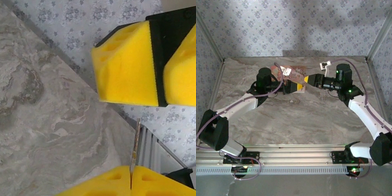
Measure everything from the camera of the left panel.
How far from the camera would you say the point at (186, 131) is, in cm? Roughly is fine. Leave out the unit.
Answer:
73
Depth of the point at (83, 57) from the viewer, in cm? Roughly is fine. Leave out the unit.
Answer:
71
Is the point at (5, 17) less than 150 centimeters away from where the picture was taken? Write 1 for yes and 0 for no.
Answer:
1
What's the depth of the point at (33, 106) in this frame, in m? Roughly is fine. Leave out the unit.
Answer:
0.48
